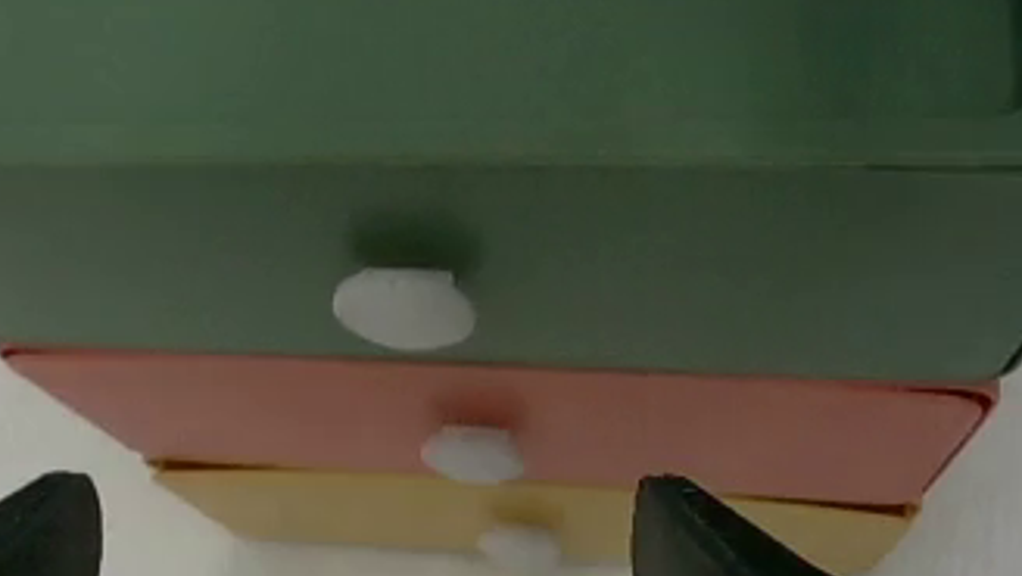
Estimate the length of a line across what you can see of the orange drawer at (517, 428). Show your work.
True span ~ 17.3 cm
Edges: (76, 408), (957, 449)
Span in the image = sqrt((957 - 76)**2 + (449 - 408)**2) = 882 px
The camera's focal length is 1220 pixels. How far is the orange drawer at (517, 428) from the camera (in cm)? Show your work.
Distance from the camera = focal length * true span / span in the image = 1220 * 17.3 / 882 = 23.9 cm
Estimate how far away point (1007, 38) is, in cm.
14.2
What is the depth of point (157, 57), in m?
0.167
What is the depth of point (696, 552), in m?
0.120
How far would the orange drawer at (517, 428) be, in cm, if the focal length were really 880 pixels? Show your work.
Distance from the camera = focal length * true span / span in the image = 880 * 17.3 / 882 = 17.3 cm
